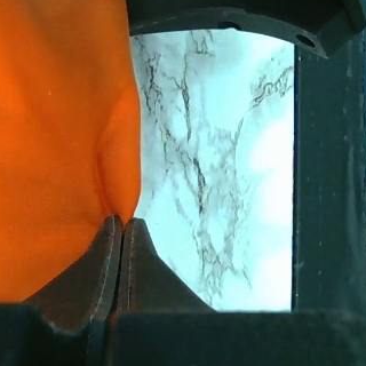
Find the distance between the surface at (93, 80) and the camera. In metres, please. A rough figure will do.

approx. 0.16 m

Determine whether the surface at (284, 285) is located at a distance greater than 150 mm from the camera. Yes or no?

yes

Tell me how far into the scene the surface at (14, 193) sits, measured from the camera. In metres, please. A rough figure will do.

approx. 0.16 m

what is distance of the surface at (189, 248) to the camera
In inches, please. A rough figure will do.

approx. 10 in

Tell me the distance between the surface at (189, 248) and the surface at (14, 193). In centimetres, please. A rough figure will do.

approx. 11 cm

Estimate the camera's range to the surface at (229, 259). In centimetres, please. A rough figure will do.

approx. 26 cm

